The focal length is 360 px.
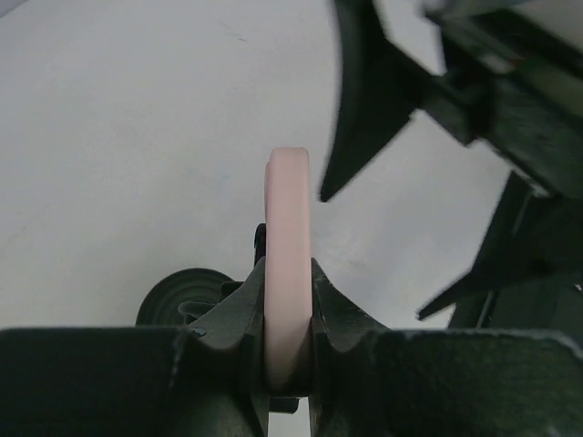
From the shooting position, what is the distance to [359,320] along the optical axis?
0.082m

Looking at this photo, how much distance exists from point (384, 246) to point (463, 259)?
0.095 m

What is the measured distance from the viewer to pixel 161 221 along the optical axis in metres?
0.396

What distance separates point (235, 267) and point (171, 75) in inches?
10.92

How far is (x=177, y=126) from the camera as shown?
44.3 centimetres

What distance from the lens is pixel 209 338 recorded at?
0.069 m

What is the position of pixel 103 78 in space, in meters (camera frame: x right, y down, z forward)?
(-0.247, -0.188, 0.458)

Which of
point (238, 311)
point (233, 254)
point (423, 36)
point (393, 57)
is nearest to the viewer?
point (238, 311)

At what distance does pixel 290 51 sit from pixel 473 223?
341mm

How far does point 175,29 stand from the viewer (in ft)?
1.647

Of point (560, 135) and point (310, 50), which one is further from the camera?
point (310, 50)

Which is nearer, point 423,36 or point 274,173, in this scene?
point 274,173

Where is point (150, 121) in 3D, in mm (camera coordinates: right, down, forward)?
(-178, -128, 442)

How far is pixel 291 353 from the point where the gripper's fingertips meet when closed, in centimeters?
5.7

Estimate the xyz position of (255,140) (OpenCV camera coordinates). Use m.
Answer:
(-0.048, -0.105, 0.447)

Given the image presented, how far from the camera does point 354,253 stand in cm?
40.5

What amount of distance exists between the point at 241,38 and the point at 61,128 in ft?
0.879

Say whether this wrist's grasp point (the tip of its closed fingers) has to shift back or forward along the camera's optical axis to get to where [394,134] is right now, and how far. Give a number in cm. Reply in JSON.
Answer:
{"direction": "forward", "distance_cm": 6.4}

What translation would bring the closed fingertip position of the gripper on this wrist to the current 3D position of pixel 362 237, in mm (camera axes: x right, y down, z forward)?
(80, -2, 264)

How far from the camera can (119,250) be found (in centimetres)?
37.9

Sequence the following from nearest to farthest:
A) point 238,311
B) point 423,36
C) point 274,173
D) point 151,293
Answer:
1. point 238,311
2. point 274,173
3. point 151,293
4. point 423,36

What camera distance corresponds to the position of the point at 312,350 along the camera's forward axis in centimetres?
9.1

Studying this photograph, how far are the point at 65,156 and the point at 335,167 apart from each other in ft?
1.181

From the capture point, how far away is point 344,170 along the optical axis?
0.211 metres

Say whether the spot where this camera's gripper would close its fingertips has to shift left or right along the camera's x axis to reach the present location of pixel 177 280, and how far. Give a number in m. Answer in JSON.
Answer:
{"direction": "left", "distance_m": 0.118}

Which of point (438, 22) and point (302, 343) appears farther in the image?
point (438, 22)

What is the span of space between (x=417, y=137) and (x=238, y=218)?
0.859ft
